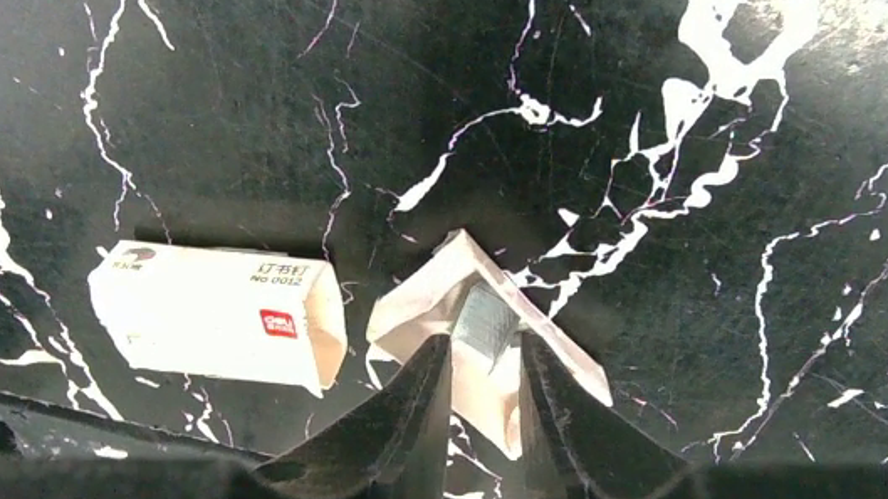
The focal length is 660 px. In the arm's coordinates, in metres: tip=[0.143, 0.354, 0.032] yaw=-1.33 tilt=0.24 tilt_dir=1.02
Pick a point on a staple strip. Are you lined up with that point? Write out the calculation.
Staple strip: at (487, 325)
Going straight down, the gripper lands at: (487, 340)
Offset right in the image ≈ 0.000 m
Offset up in the image ≈ 0.003 m
Image right, in the arm's axes = (cos(yaw), sin(yaw)) = (cos(-1.33), sin(-1.33)) = (0.238, -0.971)
Image up, in the arm's axes = (-sin(yaw), cos(yaw)) = (0.971, 0.238)
Move = offset right × image right + offset up × image up = 0.000 × (0.238, -0.971) + 0.003 × (0.971, 0.238) = (0.003, 0.001) m
New position = tip + move = (0.143, 0.354) + (0.003, 0.001) = (0.146, 0.355) m
Length of the move = √(0.003² + 0.001²) = 0.003 m
Lined up (within 0.02 m)? 0.003 < 0.02, so yes
